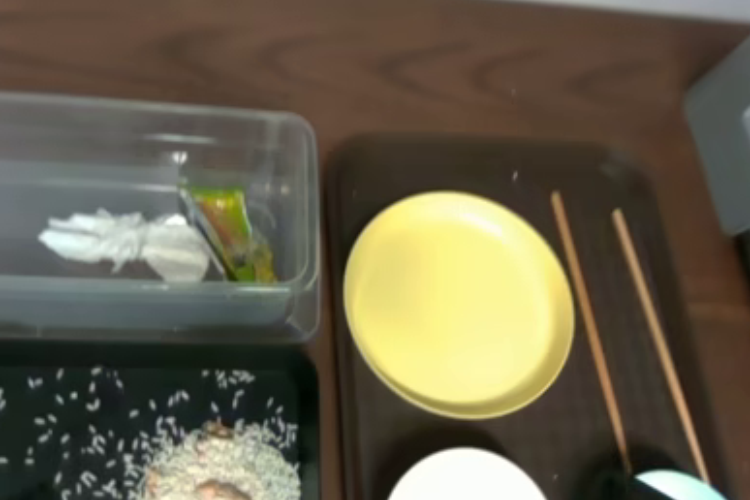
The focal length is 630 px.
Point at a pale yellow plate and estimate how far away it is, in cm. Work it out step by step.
Position in the image: (460, 305)
Edge pixels: (345, 305), (572, 305)
Span in pixels = 572 - 345 = 227 px
Physical span ~ 18.2 cm
Distance = focal length * physical span / span in pixels = 630 * 18.2 / 227 = 50.5 cm
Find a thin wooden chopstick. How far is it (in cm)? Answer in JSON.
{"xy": [619, 218], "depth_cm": 55.8}
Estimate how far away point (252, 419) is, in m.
0.452
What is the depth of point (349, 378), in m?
0.471
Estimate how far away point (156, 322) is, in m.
0.448
